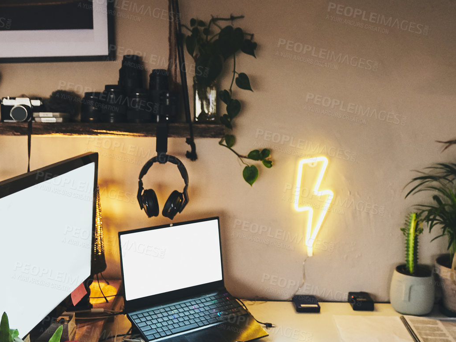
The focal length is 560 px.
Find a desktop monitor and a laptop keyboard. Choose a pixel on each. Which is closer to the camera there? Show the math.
Desktop monitor: pixel (34, 241), depth: about 141.4 cm
Laptop keyboard: pixel (186, 315), depth: about 185.3 cm
Comparison: 141.4 < 185.3
Closer to the camera: desktop monitor
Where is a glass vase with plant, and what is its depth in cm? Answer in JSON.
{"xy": [211, 70], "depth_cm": 184.9}
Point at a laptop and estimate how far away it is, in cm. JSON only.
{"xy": [181, 290], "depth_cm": 194.6}
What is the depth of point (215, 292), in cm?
201.2
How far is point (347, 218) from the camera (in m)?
2.06
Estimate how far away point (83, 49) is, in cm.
193.2
